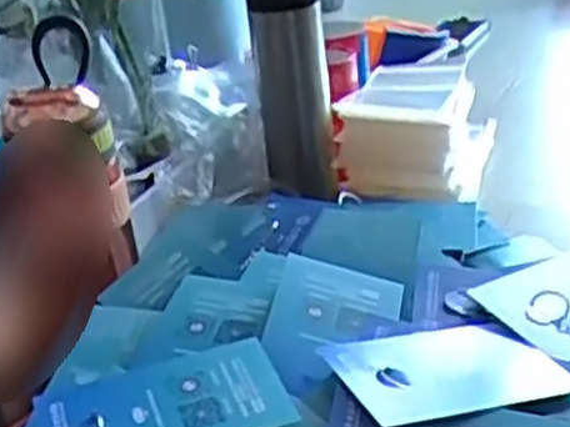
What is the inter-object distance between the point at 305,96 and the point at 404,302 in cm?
31.6

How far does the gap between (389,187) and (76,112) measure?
13.78 inches

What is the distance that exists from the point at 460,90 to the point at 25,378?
0.566 metres

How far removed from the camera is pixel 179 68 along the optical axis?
3.033 feet

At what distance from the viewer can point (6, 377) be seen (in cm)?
69.7

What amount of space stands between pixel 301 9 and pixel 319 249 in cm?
31.5

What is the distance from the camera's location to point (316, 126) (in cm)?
90.9

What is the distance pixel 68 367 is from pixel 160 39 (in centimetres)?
44.3

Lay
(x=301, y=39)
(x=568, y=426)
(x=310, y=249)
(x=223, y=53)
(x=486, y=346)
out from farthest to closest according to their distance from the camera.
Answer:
(x=223, y=53), (x=301, y=39), (x=310, y=249), (x=486, y=346), (x=568, y=426)

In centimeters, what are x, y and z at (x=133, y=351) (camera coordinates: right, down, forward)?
(-9.7, 8.8, 60.0)

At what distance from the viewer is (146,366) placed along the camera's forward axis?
0.572 m

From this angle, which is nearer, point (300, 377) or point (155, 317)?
point (300, 377)

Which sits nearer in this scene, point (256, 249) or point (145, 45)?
point (256, 249)

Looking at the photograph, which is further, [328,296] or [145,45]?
[145,45]

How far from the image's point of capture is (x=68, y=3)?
0.909 meters

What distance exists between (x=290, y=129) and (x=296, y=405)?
43.7 centimetres

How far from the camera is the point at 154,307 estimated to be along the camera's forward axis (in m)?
0.640

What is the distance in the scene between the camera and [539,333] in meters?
0.615

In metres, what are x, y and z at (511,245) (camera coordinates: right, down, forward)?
(0.186, 0.026, 0.771)

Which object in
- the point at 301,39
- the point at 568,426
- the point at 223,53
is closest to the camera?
the point at 568,426

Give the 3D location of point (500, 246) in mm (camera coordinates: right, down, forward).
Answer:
(175, 27, 764)

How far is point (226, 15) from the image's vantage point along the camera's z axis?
1.129 meters

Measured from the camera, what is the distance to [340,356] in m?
0.545
